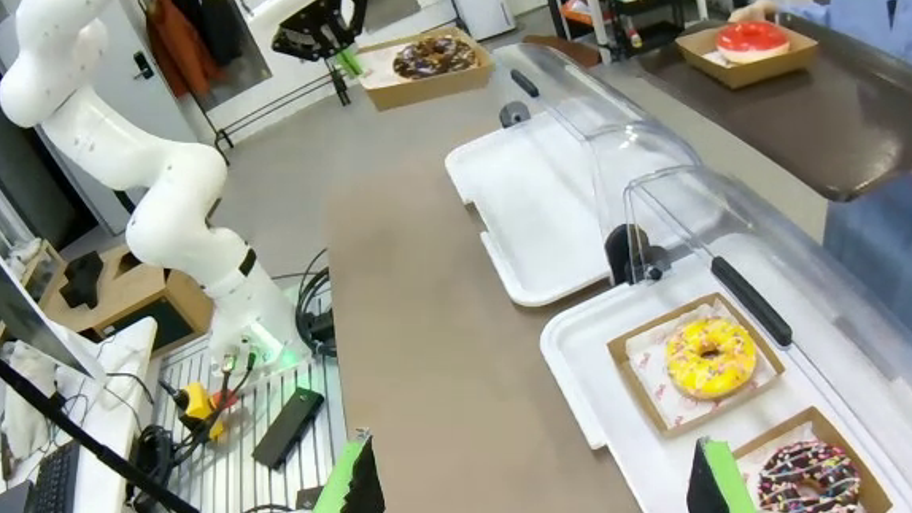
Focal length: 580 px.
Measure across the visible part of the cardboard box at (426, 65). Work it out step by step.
True span ≈ 14.2 cm
Edge pixels: (361, 81), (487, 52)
Span in pixels = √((487 − 361)² + (81 − 52)²) = 129 px
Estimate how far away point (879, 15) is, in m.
0.48
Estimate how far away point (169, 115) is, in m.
3.63
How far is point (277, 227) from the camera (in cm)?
288.6
